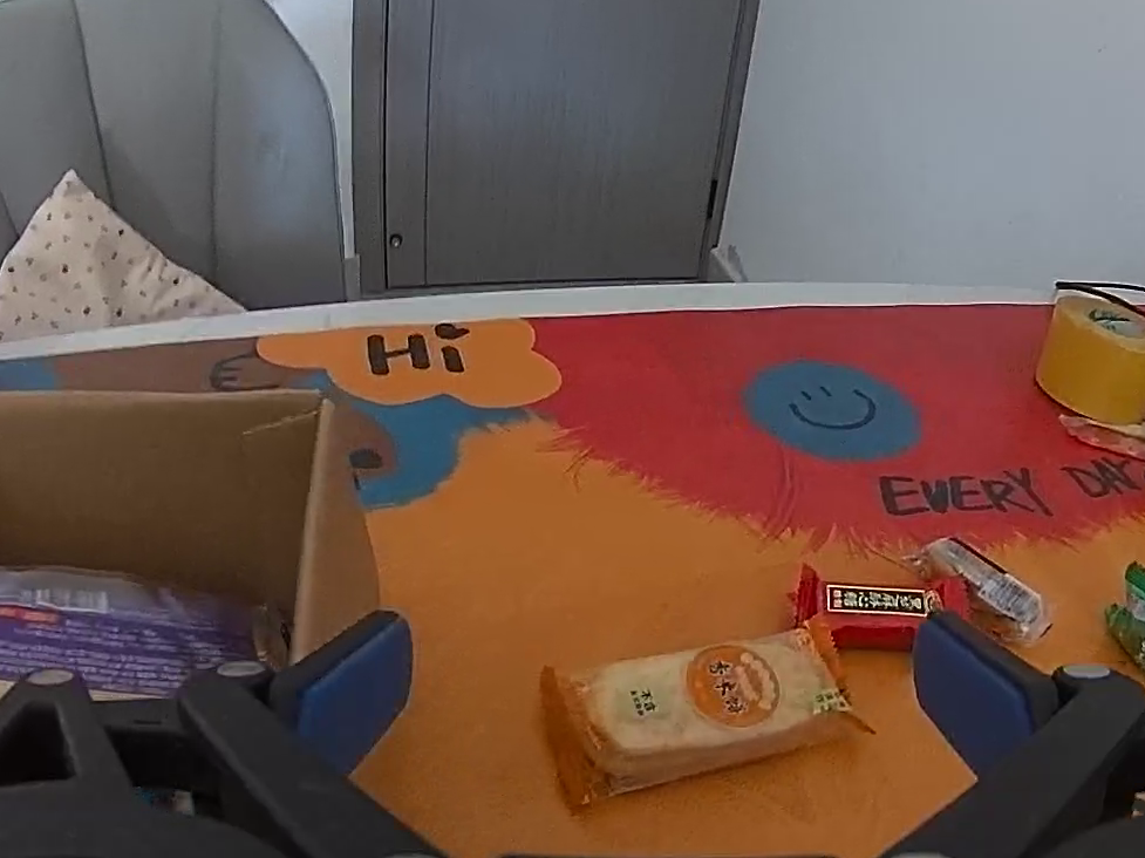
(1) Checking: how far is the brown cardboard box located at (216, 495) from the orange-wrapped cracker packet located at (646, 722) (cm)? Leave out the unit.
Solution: 14.9
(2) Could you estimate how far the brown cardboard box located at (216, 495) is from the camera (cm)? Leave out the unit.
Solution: 24.2
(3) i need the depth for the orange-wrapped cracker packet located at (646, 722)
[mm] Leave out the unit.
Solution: 252
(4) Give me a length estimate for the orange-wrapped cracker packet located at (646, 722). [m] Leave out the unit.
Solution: 0.098
